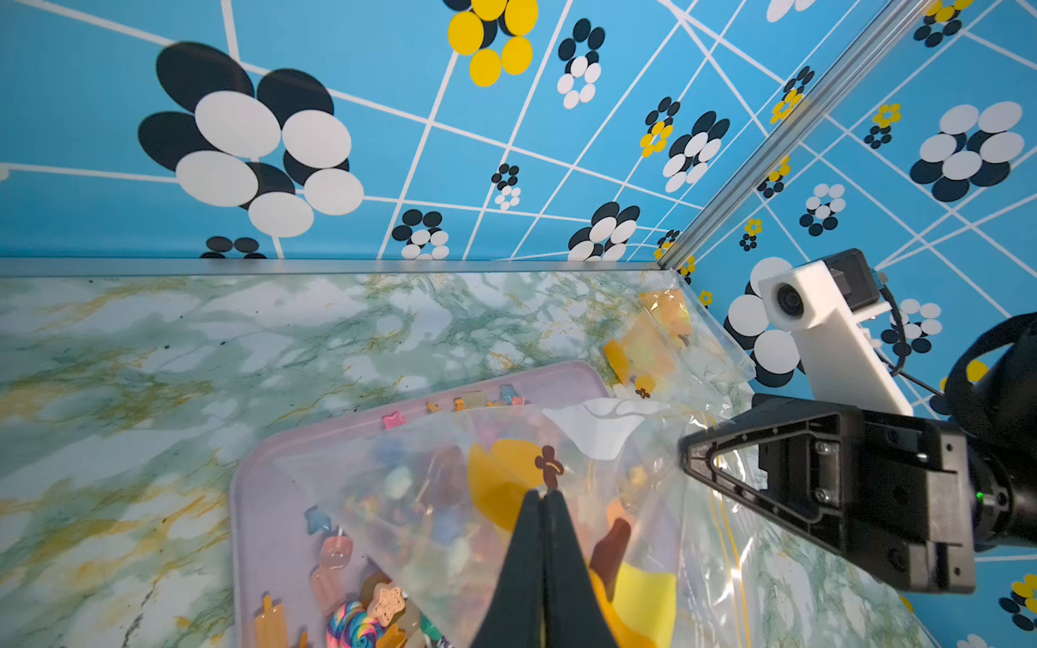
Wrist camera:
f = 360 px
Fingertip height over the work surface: 25.9 centimetres
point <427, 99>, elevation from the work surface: 18.6 centimetres
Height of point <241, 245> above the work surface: 0.0 centimetres
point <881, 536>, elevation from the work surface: 25.7 centimetres
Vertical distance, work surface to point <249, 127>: 12.4 centimetres
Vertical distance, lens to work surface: 35.1 centimetres
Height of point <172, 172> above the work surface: 7.3 centimetres
